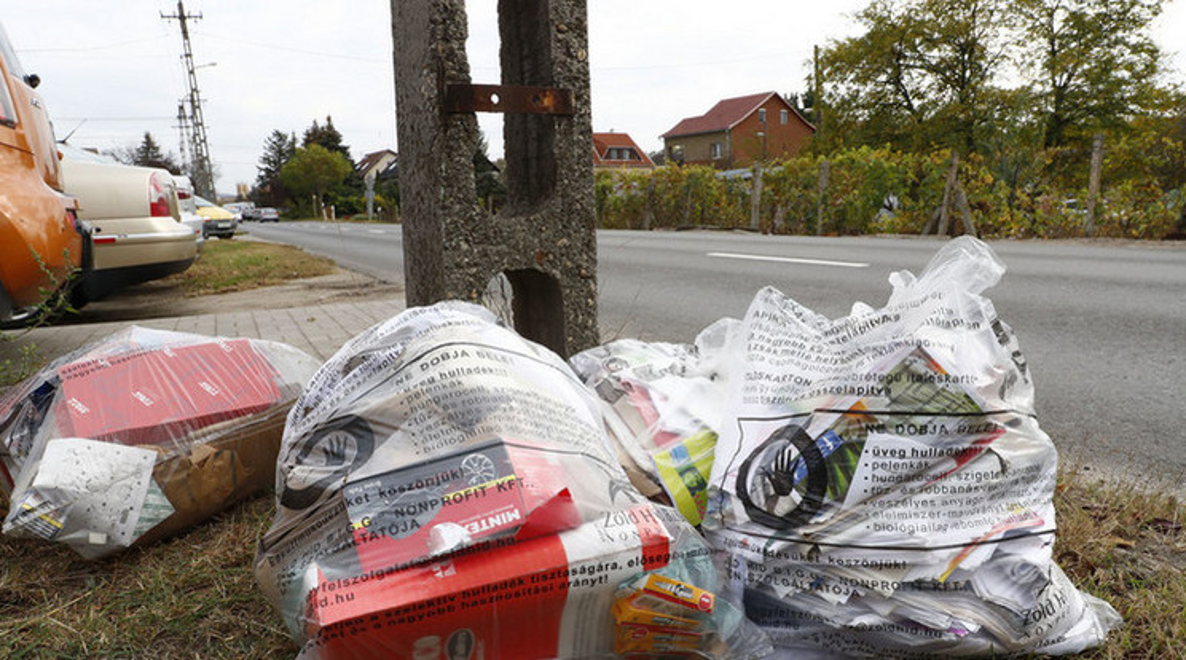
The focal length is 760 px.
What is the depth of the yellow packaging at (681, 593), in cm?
118.6
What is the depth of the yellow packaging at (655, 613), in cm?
117.2
